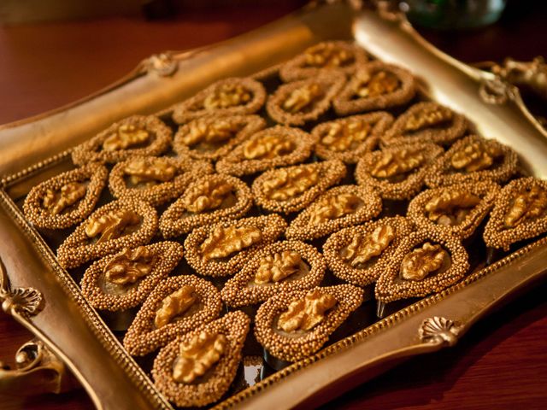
size check: the ornate metal scrollwork at (438, 330) or the teardrop-shaped pastry at (303, 319), which wins? I think the teardrop-shaped pastry.
Determine the length of the walnut half at (229, 241). Answer in centimeters. Approximately 2.9 cm.
Tell me the distance between the camera and the walnut half at (229, 241). Answer in centimeters. 46.9 cm or so.
